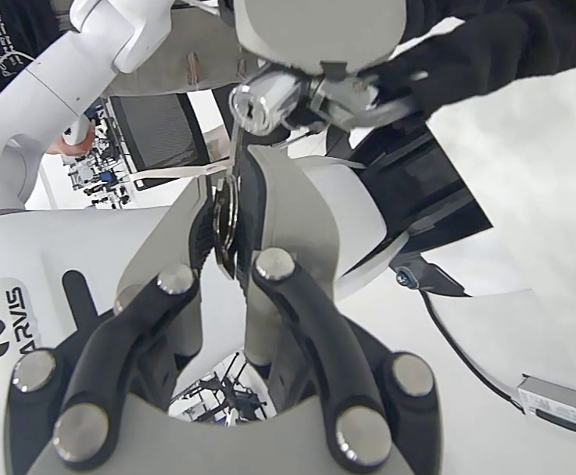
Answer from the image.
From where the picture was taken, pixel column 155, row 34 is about 0.44 m away.
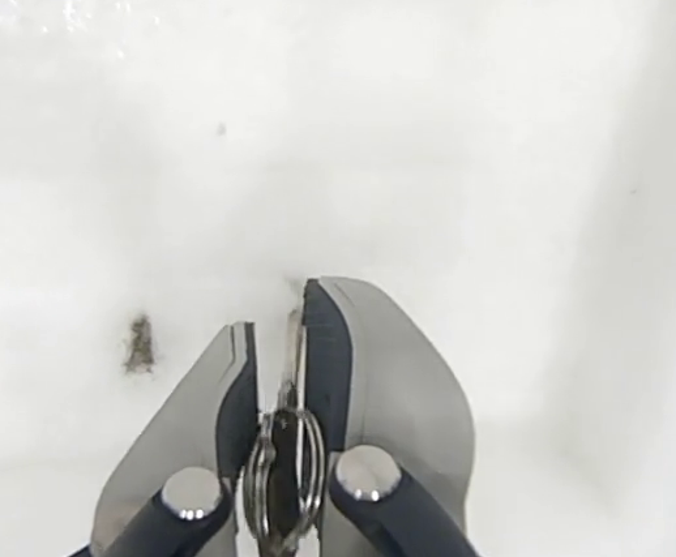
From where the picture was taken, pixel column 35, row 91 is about 0.12 m away.
